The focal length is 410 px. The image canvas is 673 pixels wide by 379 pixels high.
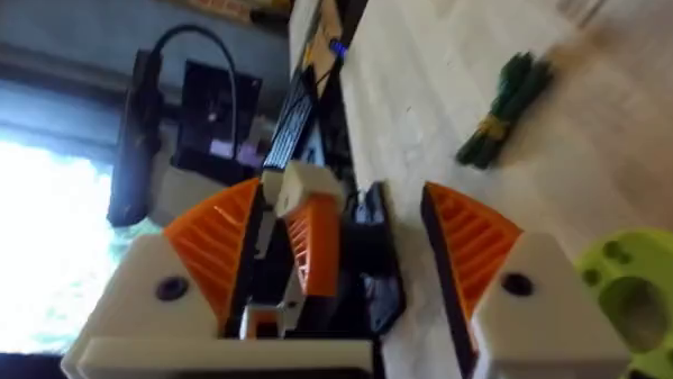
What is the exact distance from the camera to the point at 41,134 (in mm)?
3065

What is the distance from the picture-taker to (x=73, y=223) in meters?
3.24

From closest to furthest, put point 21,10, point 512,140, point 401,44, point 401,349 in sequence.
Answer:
1. point 512,140
2. point 401,349
3. point 401,44
4. point 21,10

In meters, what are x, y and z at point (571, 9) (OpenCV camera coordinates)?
(0.179, -0.137, 0.312)

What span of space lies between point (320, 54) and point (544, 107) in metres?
1.27

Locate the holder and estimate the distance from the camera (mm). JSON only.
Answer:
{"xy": [649, 258], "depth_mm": 205}

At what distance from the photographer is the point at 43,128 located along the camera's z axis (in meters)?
3.04

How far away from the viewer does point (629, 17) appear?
0.26 metres

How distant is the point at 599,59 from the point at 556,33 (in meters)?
0.06

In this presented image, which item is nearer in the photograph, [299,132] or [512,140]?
[512,140]

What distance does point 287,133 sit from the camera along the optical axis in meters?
1.01

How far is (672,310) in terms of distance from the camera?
19.0 centimetres

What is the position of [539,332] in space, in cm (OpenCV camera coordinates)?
(5.9, 4.1, 12.0)

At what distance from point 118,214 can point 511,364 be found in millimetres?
328

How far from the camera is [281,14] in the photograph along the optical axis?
3.37 metres

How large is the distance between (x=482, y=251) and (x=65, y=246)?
3.78 metres

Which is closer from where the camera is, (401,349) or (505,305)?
(505,305)

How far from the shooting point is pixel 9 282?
3.04m
